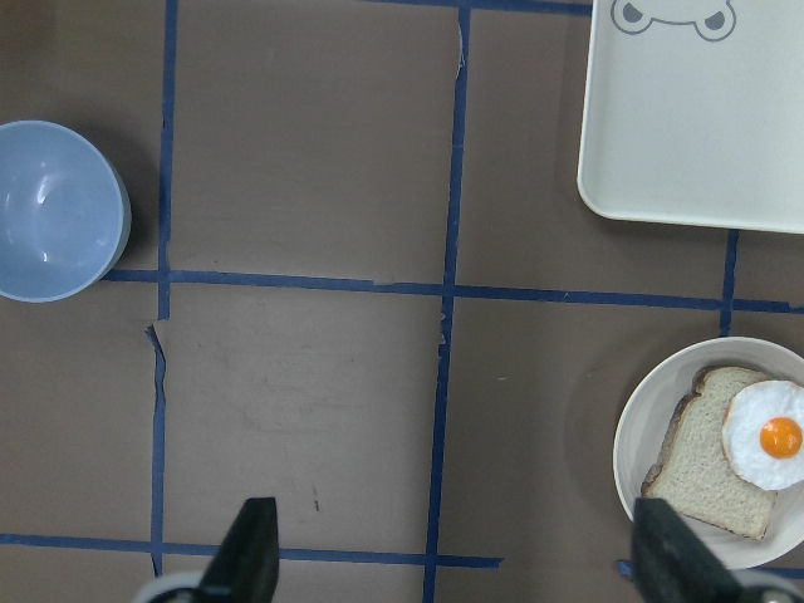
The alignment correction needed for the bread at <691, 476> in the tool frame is 8.9 inches to the right and 4.9 inches down.
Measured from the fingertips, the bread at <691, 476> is 16.2 inches away.
